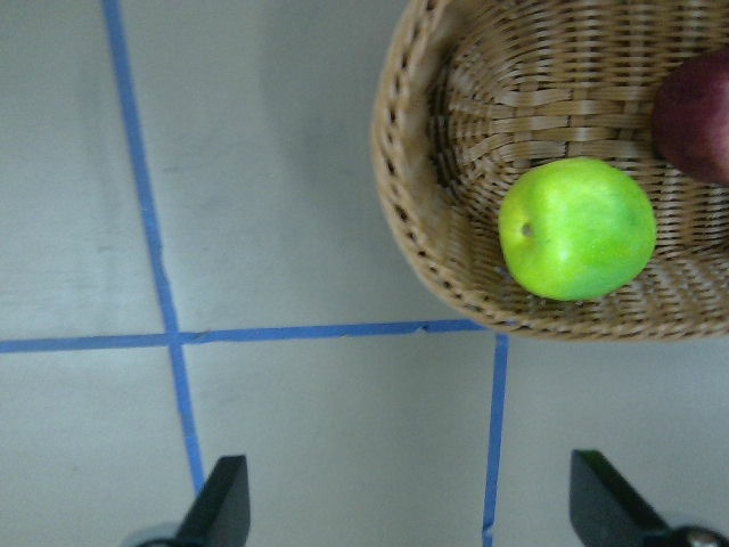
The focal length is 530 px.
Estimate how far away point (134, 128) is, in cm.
32.9
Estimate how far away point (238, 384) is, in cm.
39.7
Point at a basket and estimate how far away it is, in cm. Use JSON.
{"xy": [497, 90], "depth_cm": 32.8}
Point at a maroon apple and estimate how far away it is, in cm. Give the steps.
Pixel: (689, 124)
Endpoints: (690, 59), (690, 176)
Apparent span = 176 - 59 = 117 px
Real span ≈ 6.6 cm
Depth = focal length × real span / apparent span = 530 × 6.6 / 117 = 29.9 cm
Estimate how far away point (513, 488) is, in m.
0.449
